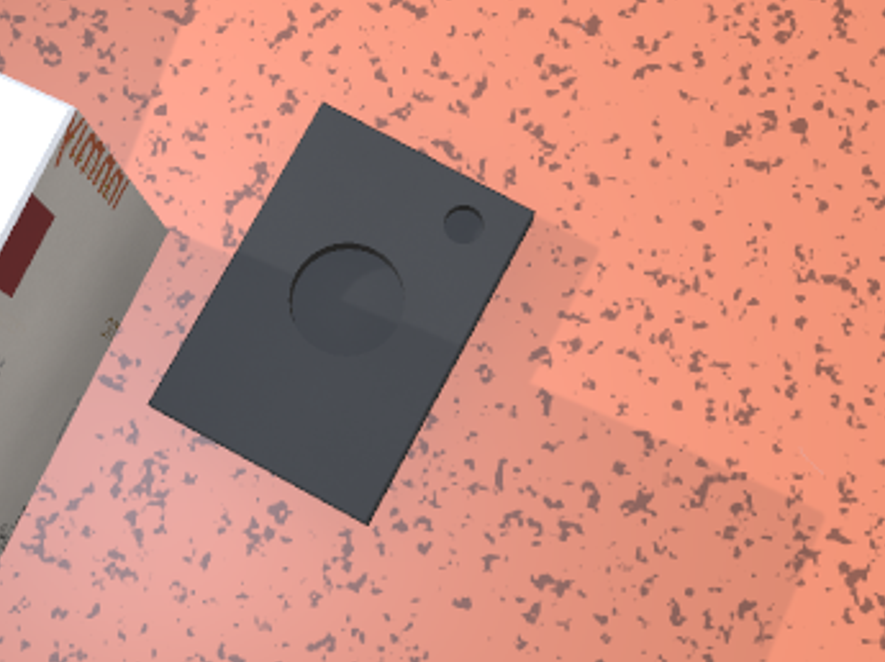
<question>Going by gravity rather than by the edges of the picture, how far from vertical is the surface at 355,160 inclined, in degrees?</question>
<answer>90°</answer>
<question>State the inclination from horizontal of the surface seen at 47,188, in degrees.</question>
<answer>89°</answer>
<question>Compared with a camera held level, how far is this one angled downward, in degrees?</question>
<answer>80°</answer>
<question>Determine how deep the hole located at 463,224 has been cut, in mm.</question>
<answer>4 mm</answer>
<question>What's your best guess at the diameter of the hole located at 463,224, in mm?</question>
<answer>8 mm</answer>
